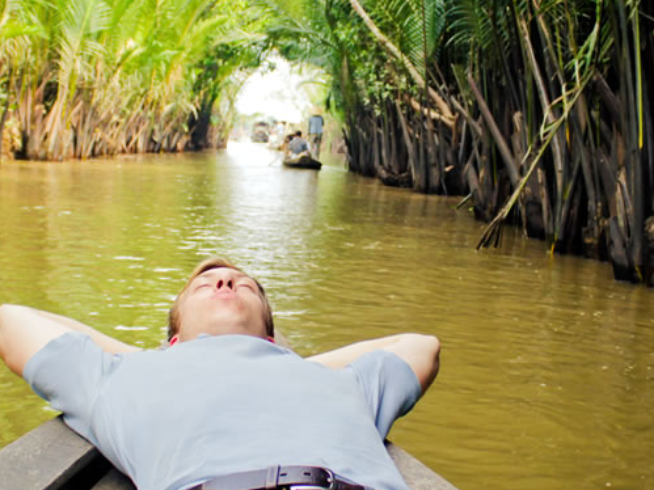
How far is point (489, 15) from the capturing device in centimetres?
832

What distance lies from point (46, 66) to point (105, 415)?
1805 centimetres

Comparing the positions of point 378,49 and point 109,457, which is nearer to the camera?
point 109,457

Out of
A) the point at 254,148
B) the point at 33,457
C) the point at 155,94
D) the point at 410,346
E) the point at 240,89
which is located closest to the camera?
the point at 33,457

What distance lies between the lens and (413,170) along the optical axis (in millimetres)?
17399

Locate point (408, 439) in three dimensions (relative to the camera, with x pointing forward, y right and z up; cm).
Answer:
(271, 26, -63)

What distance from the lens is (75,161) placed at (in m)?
20.2

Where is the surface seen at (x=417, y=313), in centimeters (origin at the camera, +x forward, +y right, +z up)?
(467, 50, -38)

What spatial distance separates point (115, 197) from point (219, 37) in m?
18.5

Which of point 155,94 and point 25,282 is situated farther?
point 155,94

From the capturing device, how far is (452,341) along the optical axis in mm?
4114

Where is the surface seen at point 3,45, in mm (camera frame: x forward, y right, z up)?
(13790, -5431, 3352)

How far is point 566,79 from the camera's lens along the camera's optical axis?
672 cm

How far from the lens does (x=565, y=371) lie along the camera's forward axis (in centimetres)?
371

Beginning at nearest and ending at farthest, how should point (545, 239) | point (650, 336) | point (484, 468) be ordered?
point (484, 468)
point (650, 336)
point (545, 239)

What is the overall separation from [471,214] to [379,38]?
2.76 metres

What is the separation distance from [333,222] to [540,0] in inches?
146

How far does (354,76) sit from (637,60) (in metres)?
14.7

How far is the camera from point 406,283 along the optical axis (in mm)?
5637

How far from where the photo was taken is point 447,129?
15.1 metres

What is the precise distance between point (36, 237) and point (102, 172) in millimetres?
10100

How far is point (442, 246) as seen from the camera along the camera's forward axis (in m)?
7.74

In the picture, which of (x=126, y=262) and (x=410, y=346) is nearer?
(x=410, y=346)
